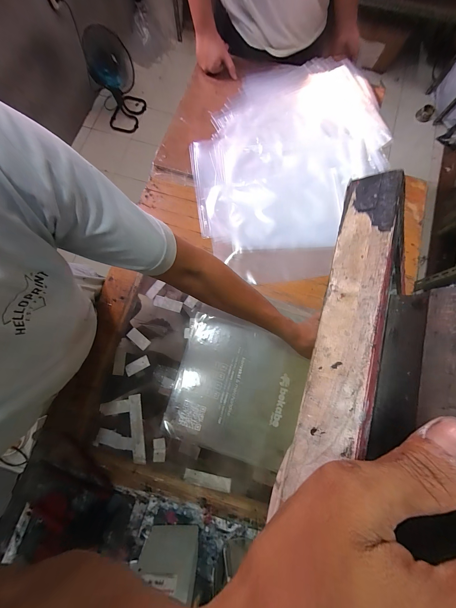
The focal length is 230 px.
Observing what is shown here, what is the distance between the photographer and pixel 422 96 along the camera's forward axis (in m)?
1.57

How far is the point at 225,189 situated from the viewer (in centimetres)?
60.0

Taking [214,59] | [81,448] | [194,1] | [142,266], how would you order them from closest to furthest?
[142,266]
[81,448]
[194,1]
[214,59]

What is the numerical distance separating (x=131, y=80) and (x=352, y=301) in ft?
5.85

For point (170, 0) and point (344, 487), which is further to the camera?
point (170, 0)

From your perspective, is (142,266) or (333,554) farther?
(142,266)

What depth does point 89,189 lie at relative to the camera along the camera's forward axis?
0.713 ft

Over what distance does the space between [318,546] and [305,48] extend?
1074 mm

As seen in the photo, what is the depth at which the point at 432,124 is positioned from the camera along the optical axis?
151.2 centimetres

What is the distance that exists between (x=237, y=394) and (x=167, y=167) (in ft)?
2.00

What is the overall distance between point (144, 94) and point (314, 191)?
155.5cm

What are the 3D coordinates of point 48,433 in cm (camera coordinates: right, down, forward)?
(-39.0, 28.0, 49.2)

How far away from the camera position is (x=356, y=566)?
7.4 centimetres

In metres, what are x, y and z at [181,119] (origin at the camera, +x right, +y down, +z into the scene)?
(-0.132, -0.521, 0.639)

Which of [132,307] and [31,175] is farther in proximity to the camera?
[132,307]

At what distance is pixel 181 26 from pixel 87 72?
65.2cm

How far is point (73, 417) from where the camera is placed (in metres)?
0.50

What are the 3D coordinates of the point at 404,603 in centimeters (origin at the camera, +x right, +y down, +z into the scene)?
(5.3, 9.0, 6.8)

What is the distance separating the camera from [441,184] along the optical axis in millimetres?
1550

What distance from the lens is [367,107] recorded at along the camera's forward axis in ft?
2.04

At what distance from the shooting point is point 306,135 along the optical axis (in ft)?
1.99

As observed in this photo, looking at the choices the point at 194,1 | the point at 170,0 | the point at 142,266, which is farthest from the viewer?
the point at 170,0

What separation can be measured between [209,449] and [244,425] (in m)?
0.09
